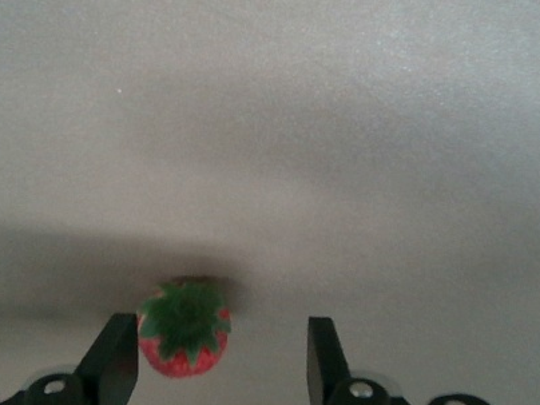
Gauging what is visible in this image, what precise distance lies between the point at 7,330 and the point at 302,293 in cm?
10.7

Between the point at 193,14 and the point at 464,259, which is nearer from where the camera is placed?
the point at 193,14

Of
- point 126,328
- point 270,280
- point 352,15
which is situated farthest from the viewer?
point 270,280

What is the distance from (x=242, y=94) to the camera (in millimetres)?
172

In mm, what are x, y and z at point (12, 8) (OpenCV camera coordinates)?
(-79, -59, 152)

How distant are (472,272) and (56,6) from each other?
180 mm

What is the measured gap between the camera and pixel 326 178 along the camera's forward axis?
0.187 m

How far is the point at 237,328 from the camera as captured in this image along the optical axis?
0.200 metres

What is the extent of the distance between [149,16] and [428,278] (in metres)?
0.143

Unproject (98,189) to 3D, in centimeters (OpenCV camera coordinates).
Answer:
(-5.8, -0.5, 17.4)

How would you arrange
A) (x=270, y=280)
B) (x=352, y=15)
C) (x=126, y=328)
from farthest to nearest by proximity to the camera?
(x=270, y=280) > (x=352, y=15) > (x=126, y=328)

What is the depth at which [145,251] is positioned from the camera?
0.602 feet

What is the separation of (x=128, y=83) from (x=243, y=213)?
0.196ft

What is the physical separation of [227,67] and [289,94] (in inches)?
0.90

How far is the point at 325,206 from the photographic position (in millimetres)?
191

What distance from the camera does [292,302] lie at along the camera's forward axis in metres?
0.200

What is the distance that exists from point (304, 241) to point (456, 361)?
0.292 ft

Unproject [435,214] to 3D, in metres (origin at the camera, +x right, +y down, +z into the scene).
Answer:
(0.063, 0.004, 0.200)

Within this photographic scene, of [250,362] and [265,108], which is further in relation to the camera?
[250,362]

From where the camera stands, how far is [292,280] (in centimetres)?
19.8

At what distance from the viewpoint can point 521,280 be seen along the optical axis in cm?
21.7

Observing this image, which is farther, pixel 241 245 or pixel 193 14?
pixel 241 245

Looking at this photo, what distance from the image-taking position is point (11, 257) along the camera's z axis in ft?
0.575
